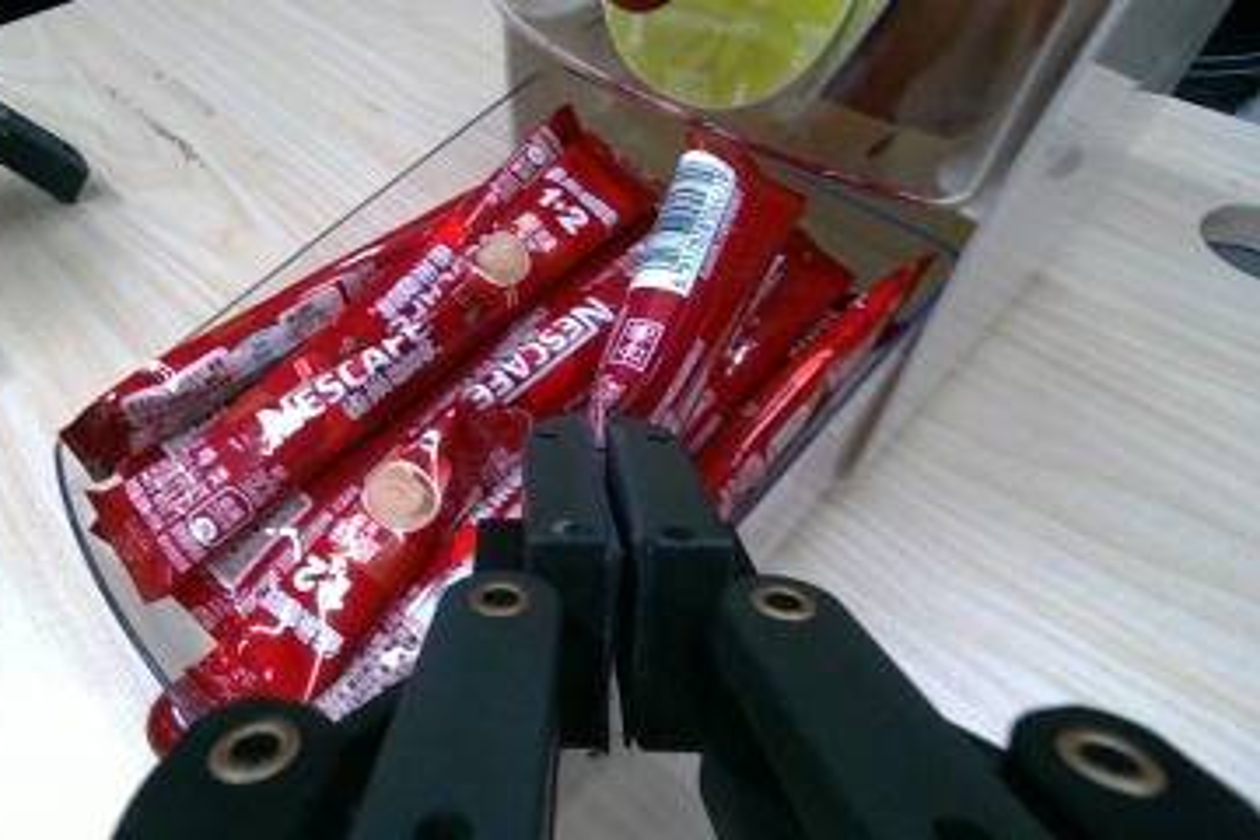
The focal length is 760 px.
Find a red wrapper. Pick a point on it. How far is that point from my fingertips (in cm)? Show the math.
Where the fingertips would meet: pixel (580, 464), depth ≈ 11.2 cm
Red wrapper: pixel (194, 498), depth ≈ 15.0 cm
Forward = object depth - fingertip depth = 15.0 - 11.2 = 3.8 cm
Right of the fingertips ≈ -7.3 cm
Down from the fingertips ≈ 0.9 cm
Straight-line distance = √(forward² + right² + down²) = √(3.8² + (-7.3)² + 0.9²) = 8.3 cm
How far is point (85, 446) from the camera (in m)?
0.160
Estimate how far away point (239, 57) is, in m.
0.395
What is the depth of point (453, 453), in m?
0.159
